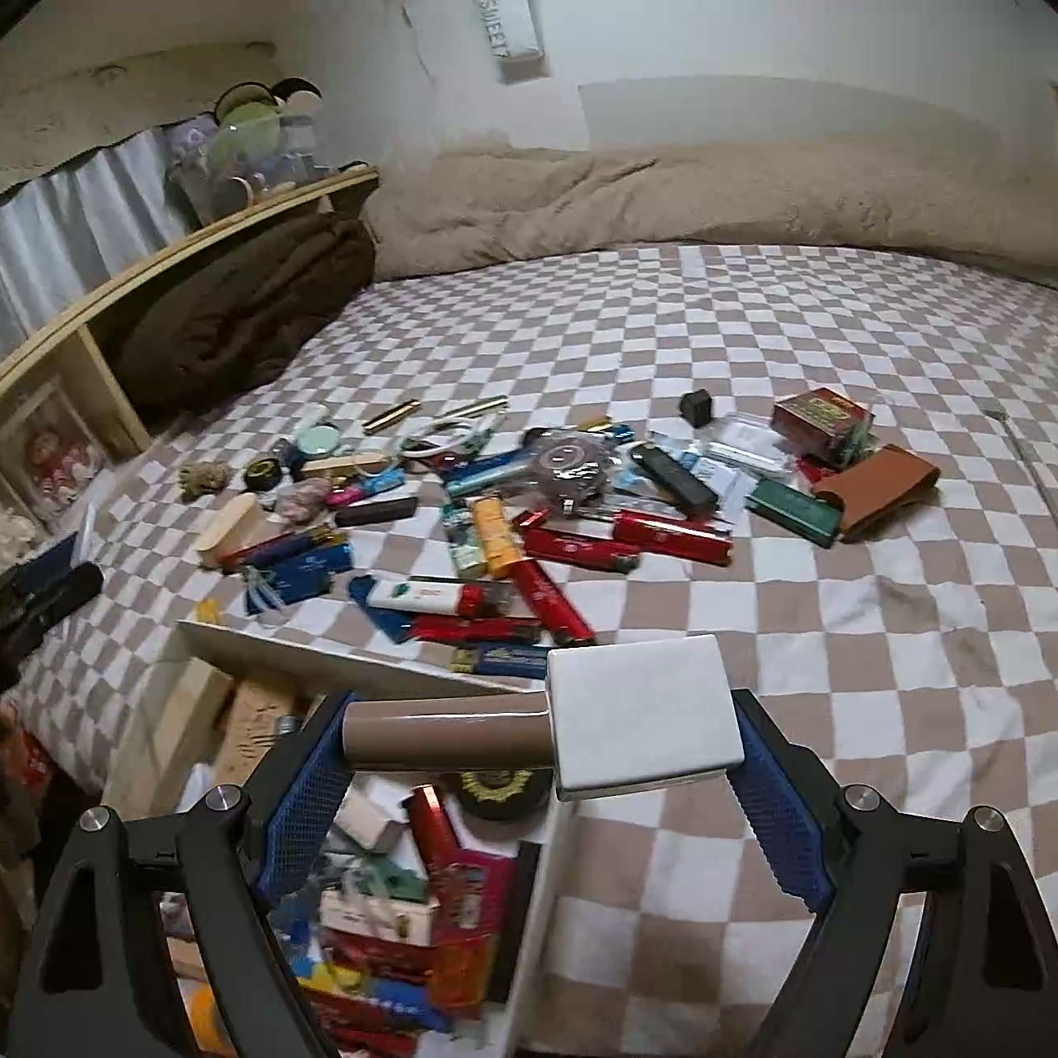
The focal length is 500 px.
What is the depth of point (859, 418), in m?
0.331
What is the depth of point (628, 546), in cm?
32.1
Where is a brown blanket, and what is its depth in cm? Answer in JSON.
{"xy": [228, 328], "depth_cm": 61.5}
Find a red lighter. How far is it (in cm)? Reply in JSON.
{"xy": [657, 534], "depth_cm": 31.7}
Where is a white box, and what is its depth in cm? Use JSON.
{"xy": [318, 670], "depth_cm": 24.6}
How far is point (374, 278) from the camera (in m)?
1.008
